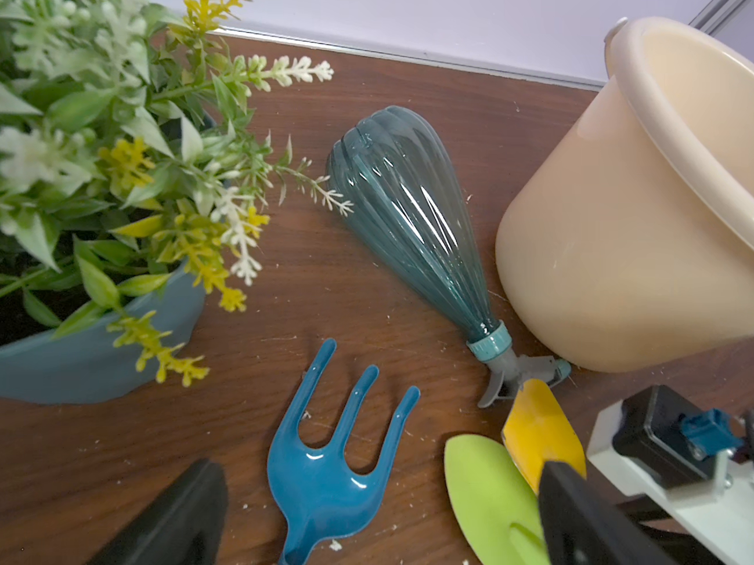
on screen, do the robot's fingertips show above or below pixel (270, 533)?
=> above
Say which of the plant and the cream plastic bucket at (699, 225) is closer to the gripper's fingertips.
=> plant
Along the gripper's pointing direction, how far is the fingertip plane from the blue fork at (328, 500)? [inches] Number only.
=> 2.8
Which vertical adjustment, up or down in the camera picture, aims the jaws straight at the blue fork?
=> down
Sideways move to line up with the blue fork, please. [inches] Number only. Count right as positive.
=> -1.1
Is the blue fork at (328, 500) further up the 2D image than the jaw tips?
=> no
